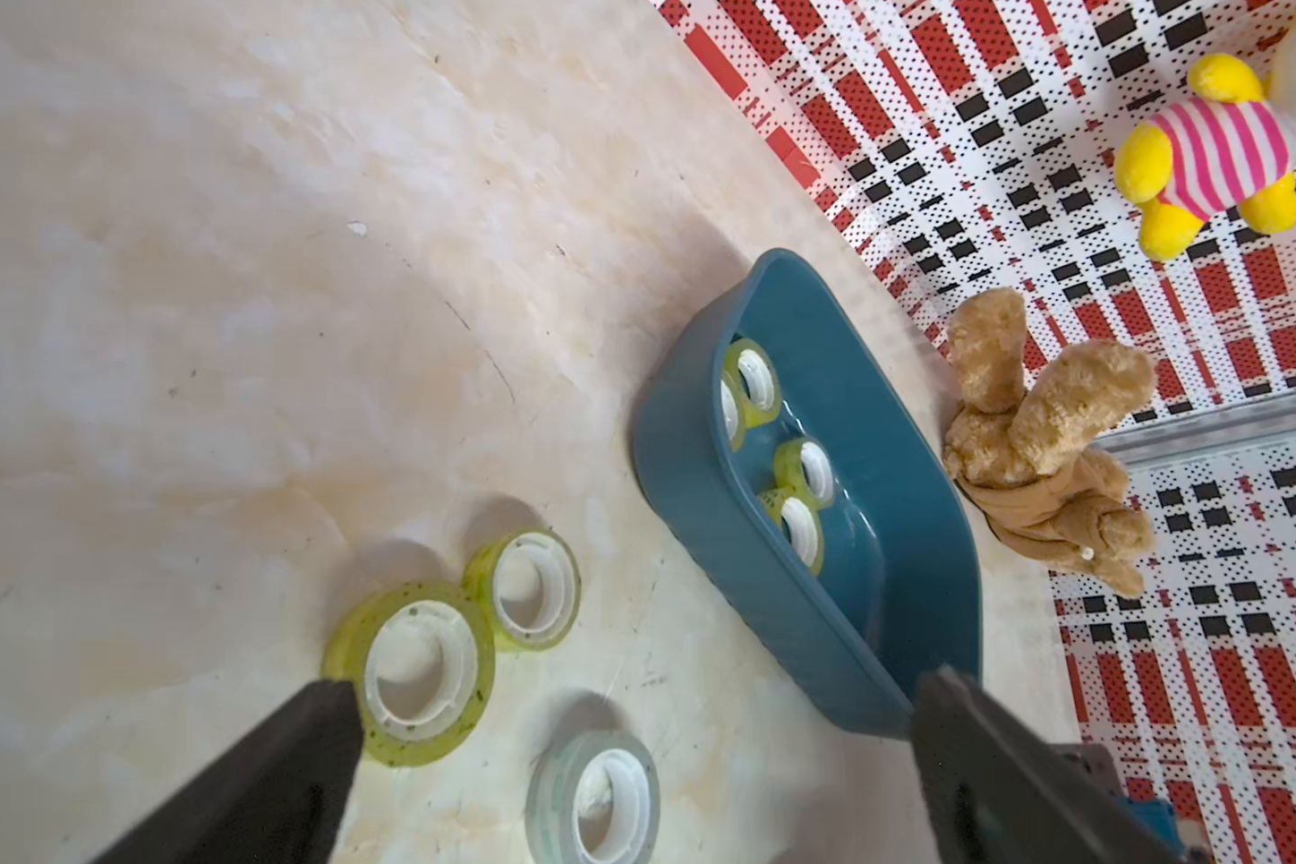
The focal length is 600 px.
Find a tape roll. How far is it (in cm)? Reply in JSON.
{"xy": [424, 700], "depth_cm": 19.2}
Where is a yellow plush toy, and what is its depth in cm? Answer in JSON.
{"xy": [1230, 141], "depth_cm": 40.8}
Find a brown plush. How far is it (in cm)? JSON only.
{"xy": [1045, 483], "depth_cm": 53.3}
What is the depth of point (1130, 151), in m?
0.436
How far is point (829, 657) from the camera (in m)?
0.276
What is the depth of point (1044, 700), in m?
0.583
